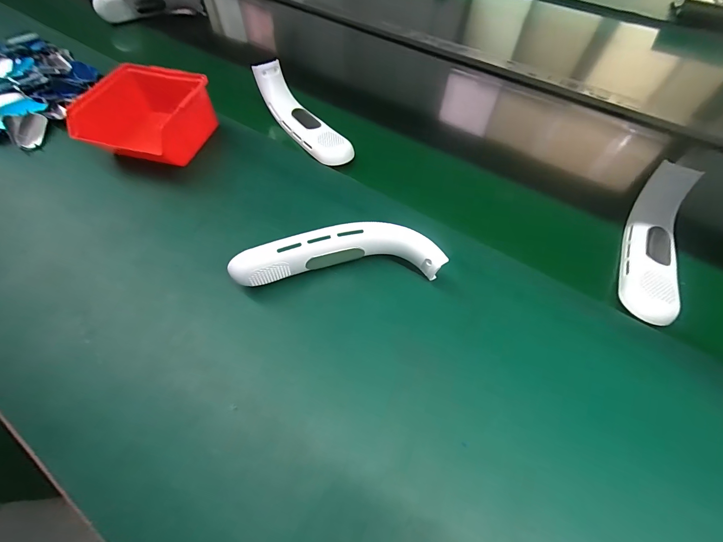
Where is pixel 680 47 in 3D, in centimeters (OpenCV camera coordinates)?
(77.5, -54.3, 79.9)

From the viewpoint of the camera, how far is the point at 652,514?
0.24 m

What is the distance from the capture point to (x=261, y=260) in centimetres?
29.3

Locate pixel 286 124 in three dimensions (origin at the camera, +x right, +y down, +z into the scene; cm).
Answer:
(-10.9, -21.2, 47.7)

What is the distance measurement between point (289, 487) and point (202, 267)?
21.7 cm

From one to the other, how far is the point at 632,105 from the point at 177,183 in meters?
0.71

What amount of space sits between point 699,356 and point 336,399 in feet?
1.11

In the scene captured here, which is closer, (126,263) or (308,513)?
(308,513)

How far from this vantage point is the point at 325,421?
0.858ft

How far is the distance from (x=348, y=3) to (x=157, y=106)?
2.12 m

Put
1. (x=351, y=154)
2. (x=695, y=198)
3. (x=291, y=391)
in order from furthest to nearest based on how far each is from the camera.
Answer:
(x=695, y=198), (x=351, y=154), (x=291, y=391)

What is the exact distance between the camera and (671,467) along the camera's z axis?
0.26 metres

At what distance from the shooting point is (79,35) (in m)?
0.67

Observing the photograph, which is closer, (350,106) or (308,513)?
(308,513)

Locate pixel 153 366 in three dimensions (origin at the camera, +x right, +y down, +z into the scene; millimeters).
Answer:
(-180, 83, 284)

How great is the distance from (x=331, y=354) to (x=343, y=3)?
2436mm

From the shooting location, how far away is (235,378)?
28.0 centimetres

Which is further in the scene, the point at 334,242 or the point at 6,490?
the point at 6,490

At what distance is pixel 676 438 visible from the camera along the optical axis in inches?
10.60

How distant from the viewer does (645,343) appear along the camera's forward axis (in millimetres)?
309

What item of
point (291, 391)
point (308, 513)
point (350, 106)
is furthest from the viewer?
point (350, 106)

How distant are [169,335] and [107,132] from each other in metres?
0.28

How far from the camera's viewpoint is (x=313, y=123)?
0.46m
